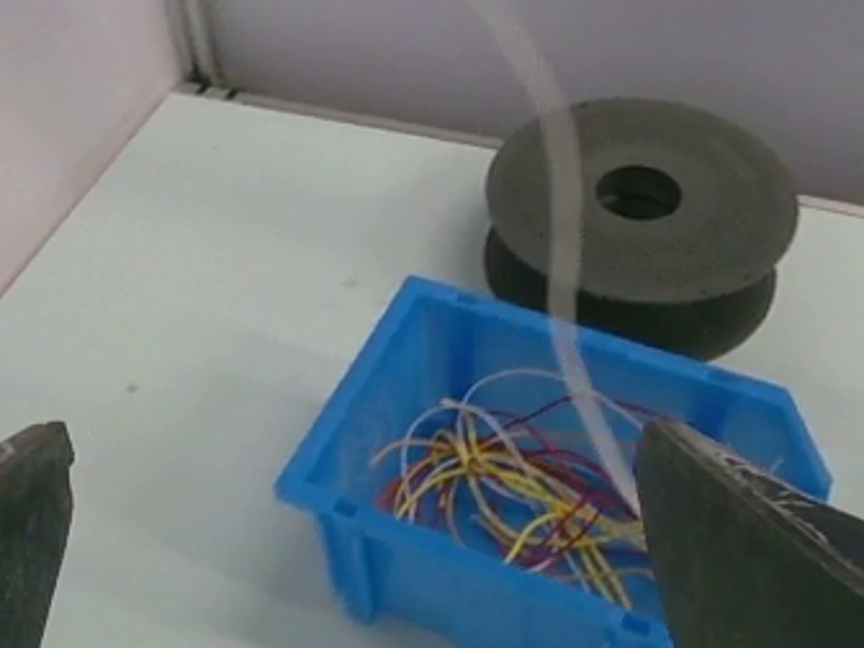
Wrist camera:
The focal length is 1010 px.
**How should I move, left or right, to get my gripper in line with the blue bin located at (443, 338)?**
right

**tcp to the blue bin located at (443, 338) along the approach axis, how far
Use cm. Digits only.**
27.0

